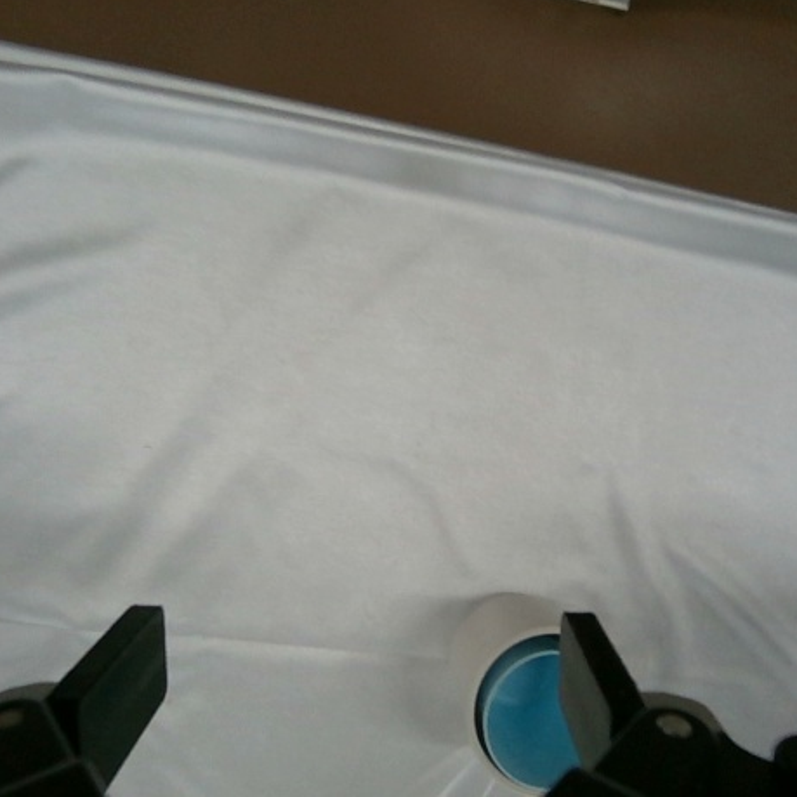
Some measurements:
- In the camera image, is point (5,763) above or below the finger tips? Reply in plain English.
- In the camera image, point (5,763) is below the finger tips.
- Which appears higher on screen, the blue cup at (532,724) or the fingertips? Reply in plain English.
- In the picture, the fingertips appear higher than the blue cup at (532,724).
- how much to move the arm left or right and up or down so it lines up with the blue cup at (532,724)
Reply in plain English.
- It needs 79 mm right and 141 mm down.
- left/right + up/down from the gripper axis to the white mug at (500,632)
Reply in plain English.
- Go 67 mm right and 106 mm down.
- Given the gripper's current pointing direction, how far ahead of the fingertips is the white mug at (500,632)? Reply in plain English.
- About 232 mm.
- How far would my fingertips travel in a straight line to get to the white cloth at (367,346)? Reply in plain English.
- 300 mm.
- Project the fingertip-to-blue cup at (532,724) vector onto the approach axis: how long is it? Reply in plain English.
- 192 mm from the fingertips.
